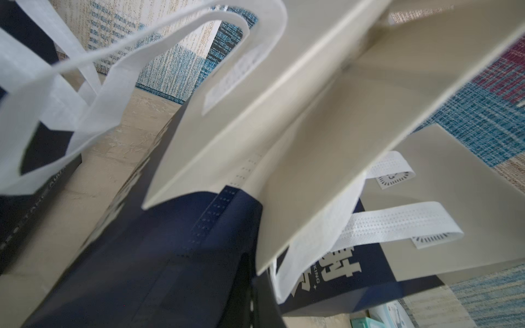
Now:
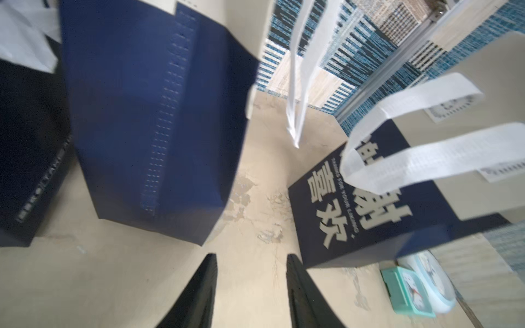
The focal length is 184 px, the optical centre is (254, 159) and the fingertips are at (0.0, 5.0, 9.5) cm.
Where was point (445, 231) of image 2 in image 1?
[398, 288]
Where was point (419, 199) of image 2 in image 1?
[367, 258]
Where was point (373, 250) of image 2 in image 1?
[334, 302]
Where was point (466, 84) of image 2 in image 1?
[403, 162]
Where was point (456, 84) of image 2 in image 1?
[395, 161]
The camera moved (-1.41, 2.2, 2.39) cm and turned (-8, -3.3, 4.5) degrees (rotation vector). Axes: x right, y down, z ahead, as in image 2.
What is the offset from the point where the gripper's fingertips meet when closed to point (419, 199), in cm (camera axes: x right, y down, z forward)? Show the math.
Same point in image 1: (367, 258)
Lens distortion: small
Without the rotation = (367, 258) rotated by (8, 3.3, -4.5) degrees = (381, 221)
Disparity in x = 381 - 419 = -38 px
Pixels from centre = 381 - 254 = 127 px
Depth = (focal length * move right - pixels from centre * move ahead) / disparity = (184 * (-1.41) - 127 * 2.39) / (-38) = (-259.44 - 303.53) / (-38) = -562.97 / (-38) = 14.8 cm
Right of the camera: about 13.4 cm
Down from the camera: about 3.0 cm
Offset = (right, down, depth) - fingertips = (13.4, 3.0, 14.8) - (0.0, 5.0, 9.5) = (13.4, -2.0, 5.3) cm
Would the fingertips close on that exact spot? no
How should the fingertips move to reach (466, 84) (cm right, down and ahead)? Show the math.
Same point in image 1: (403, 162)
Lens distortion: small
Without the rotation = (403, 162) rotated by (8, 3.3, -4.5) degrees = (422, 123)
Disparity in x = 422 - 466 = -44 px
Pixels from centre = 422 - 254 = 168 px
Depth = (focal length * move right - pixels from centre * move ahead) / disparity = (184 * (-1.41) - 168 * 2.39) / (-44) = (-259.44 - 401.52) / (-44) = -660.96 / (-44) = 15.0 cm
Right of the camera: about 17.4 cm
Down from the camera: about -5.7 cm
Offset = (right, down, depth) - fingertips = (17.4, -5.7, 15.0) - (0.0, 5.0, 9.5) = (17.4, -10.7, 5.5) cm
Would the fingertips close on that exact spot? no
